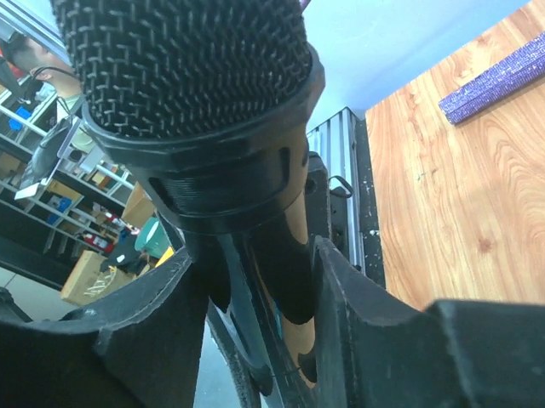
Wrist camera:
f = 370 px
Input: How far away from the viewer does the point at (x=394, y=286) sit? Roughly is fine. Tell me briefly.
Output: Depth: 0.42 meters.
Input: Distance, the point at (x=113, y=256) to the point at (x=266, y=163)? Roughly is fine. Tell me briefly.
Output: 3.71 meters
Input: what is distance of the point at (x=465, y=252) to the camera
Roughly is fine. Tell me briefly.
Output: Close to 0.38 meters.
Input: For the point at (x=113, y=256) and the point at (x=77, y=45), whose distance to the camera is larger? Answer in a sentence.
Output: The point at (x=113, y=256) is farther.
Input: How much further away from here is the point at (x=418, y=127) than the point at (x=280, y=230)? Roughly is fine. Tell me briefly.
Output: Looks like 0.43 meters.
